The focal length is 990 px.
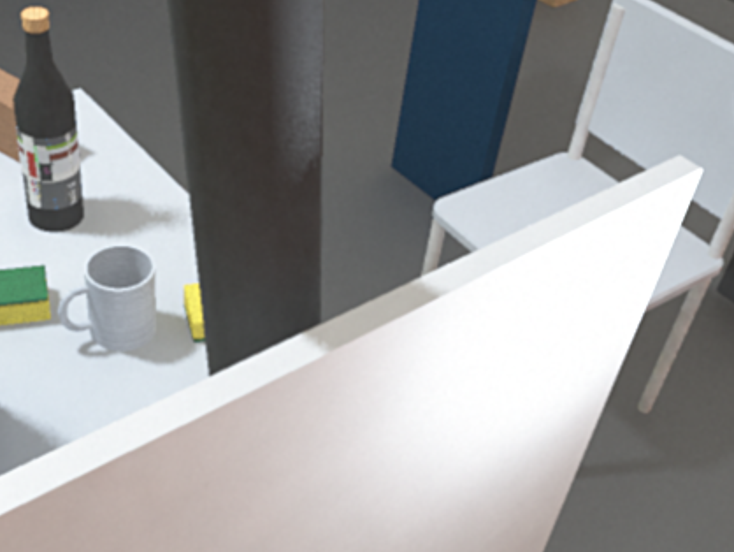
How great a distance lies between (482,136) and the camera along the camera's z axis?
257.7 cm

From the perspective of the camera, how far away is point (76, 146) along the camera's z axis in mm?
1242

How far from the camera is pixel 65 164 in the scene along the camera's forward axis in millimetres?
1236

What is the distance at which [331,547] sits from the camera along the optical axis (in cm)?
70.8

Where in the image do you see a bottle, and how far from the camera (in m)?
[48,134], 1.194 m

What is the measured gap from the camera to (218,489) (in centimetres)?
56.1

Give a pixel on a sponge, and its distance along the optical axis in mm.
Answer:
(7,296), 1142 mm

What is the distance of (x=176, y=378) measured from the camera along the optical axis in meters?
1.131

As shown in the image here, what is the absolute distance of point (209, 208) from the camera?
1.811 ft

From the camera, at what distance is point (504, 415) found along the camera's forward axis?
0.772 meters
